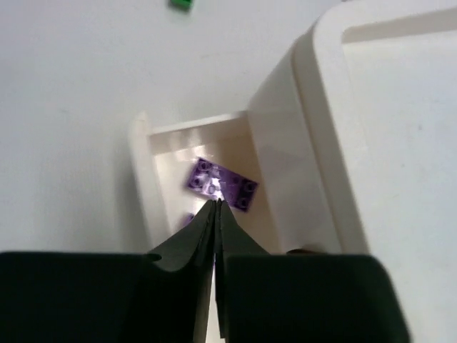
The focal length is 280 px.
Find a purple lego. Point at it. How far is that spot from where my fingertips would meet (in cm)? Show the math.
Where the fingertips would meet: pixel (216, 206), depth ≈ 14.9 cm
Purple lego: pixel (210, 180), depth ≈ 27.1 cm
Ahead = object depth - fingertip depth = 27.1 - 14.9 = 12.2 cm
Right of the fingertips ≈ -1.2 cm
Down from the fingertips ≈ -1.2 cm
Distance = sqrt(ahead^2 + right^2 + down^2) = sqrt(12.2^2 + (-1.2)^2 + (-1.2)^2) = 12.3 cm
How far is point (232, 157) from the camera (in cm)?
29.2
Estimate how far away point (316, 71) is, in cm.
14.0
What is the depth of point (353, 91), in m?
0.14
